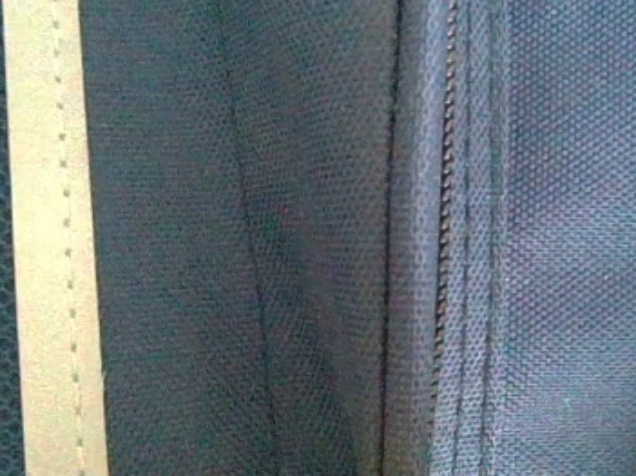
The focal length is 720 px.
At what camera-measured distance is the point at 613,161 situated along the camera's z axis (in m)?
0.10

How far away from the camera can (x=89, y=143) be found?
11.4 cm

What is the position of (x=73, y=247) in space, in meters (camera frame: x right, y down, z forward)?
(-0.037, 0.001, 0.112)

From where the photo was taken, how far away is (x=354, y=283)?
8.4 cm

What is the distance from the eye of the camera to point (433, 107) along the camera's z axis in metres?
0.08

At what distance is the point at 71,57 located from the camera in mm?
116

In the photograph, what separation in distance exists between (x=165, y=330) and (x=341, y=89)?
4.8 cm

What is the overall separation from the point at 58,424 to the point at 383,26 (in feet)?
0.24

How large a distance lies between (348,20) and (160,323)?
0.05 metres

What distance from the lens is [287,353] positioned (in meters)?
0.10

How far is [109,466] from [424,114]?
0.07m

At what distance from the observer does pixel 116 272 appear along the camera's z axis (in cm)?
11.1

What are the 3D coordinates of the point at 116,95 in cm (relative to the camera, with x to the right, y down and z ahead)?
(-3.1, -2.2, 11.5)

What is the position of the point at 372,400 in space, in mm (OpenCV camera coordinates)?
(6, 19, 80)

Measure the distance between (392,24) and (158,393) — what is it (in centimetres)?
6.5

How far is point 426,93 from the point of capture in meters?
0.08

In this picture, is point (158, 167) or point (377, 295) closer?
point (377, 295)

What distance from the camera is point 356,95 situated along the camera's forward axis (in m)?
0.08
